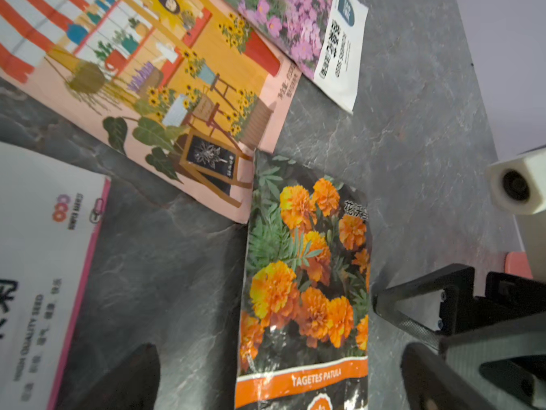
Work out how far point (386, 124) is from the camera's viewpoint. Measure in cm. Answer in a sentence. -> Point (386, 124) sits about 25.1 centimetres away.
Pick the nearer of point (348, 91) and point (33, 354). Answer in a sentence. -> Point (33, 354) is in front.
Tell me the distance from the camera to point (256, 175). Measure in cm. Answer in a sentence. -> That's 14.7 centimetres.
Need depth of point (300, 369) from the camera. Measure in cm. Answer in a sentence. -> It's roughly 14.5 centimetres from the lens.
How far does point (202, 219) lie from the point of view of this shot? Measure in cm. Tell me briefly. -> Maybe 13.3 centimetres.
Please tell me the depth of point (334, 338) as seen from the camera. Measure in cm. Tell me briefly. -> 16.5 centimetres.
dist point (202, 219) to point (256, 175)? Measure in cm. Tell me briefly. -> 3.6 centimetres or so.
